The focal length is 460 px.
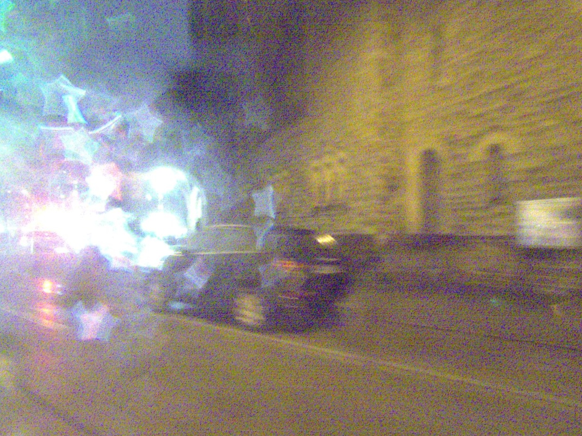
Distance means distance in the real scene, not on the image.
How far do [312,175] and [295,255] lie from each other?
39.0ft

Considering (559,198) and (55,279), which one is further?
(55,279)

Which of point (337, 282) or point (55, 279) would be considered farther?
point (55, 279)

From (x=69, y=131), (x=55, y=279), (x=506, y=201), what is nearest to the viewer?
(x=506, y=201)

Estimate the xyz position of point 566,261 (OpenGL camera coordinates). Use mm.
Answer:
(5523, -843, -9289)

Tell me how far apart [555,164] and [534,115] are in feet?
3.93

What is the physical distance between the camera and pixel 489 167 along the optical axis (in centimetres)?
1150

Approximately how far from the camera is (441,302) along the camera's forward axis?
8647 mm

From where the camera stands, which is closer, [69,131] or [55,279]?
[55,279]

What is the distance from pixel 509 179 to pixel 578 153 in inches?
140

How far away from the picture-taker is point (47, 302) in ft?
33.1

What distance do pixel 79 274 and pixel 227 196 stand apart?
12.6 metres

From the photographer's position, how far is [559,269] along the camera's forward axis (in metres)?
9.41

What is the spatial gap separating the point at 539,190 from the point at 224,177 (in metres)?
21.0

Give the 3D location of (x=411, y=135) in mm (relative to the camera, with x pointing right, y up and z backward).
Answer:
(3662, 2453, -14115)

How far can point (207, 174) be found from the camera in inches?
1113

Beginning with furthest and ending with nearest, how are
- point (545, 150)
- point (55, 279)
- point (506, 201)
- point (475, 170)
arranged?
point (55, 279) > point (475, 170) > point (506, 201) > point (545, 150)

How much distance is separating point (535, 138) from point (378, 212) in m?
4.97

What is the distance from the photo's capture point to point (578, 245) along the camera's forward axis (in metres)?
8.88

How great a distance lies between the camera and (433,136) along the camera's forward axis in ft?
43.4

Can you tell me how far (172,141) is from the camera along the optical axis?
89.8 feet

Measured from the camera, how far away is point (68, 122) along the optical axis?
23.8m

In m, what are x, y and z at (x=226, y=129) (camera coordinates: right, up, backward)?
(-4.00, 5.34, -28.83)
